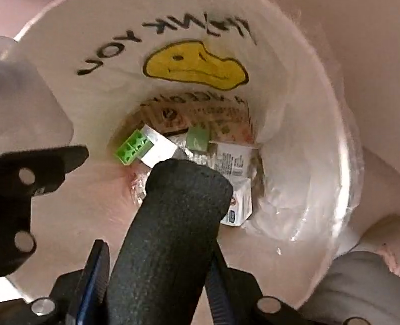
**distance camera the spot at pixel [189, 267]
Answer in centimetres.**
9.2

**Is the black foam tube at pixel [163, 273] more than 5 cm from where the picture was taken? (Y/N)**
Y.

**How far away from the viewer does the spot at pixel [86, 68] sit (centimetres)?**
26.1

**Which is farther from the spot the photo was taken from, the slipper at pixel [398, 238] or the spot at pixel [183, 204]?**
slipper at pixel [398, 238]

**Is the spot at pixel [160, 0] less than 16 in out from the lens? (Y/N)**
Y.

